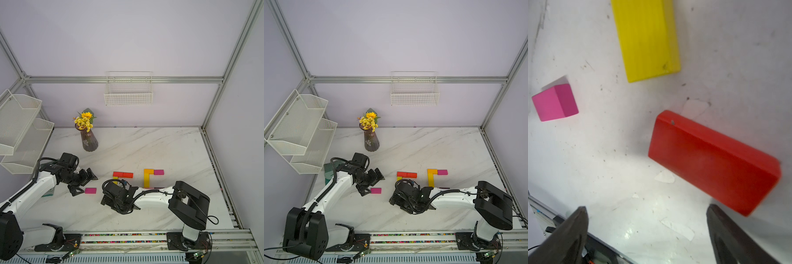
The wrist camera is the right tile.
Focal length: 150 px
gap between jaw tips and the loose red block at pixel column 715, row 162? 5.3 centimetres
